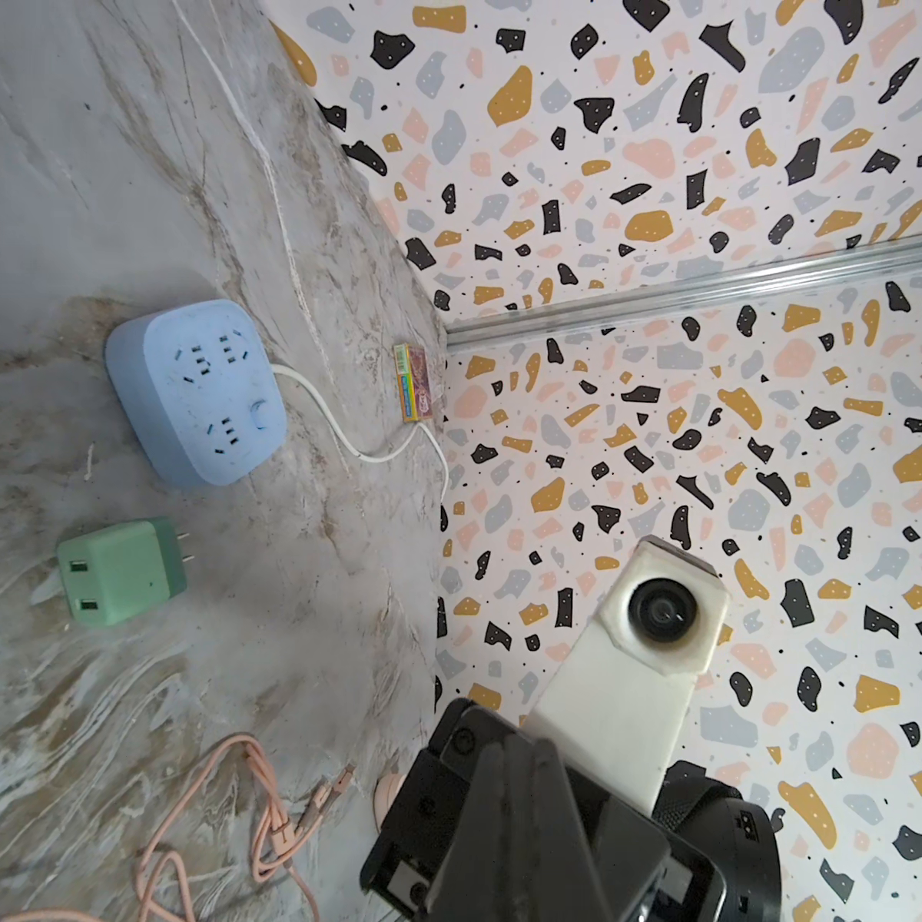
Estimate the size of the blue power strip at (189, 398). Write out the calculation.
Real size: about 9.4 cm
Opposite edges: (130, 421), (271, 367)
Size in pixels = sqrt((271 - 130)^2 + (421 - 367)^2) = 151 px
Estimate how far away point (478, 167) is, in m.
0.62
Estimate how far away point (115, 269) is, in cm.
28.5
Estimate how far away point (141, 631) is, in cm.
28.1
